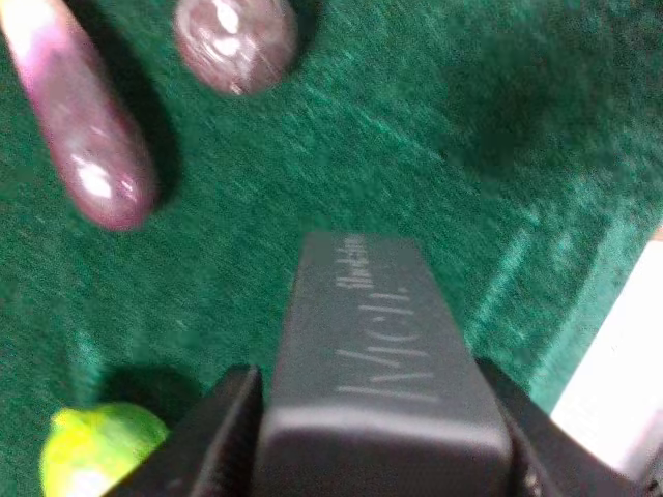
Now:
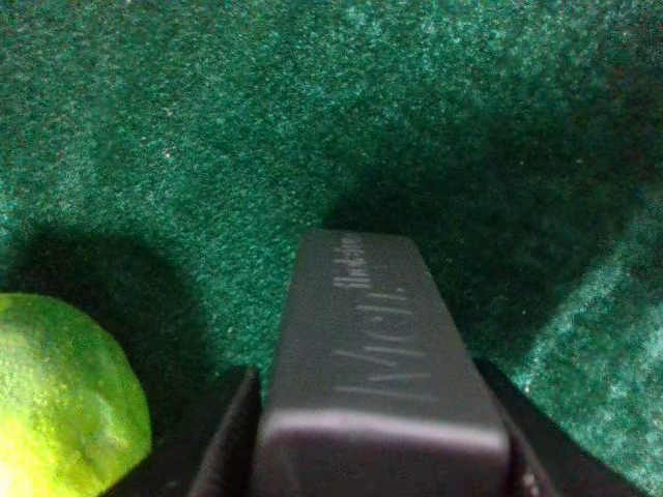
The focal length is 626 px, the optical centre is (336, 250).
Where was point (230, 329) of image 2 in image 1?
hidden
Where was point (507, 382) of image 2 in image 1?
on the gripper
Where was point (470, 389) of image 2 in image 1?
on the gripper
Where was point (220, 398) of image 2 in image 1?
on the gripper
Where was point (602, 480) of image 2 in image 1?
on the gripper
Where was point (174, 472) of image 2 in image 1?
on the gripper
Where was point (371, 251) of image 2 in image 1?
moved
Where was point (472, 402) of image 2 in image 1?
on the gripper
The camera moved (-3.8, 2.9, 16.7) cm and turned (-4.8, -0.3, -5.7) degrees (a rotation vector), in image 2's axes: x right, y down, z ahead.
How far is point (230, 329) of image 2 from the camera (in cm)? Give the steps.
Same point in image 1: hidden, so can't triangulate
Depth by eye ~ 17.6 cm
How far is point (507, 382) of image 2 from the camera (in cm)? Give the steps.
Same point in image 1: it moves with the camera, so can't triangulate
Depth by eye ~ 10.9 cm
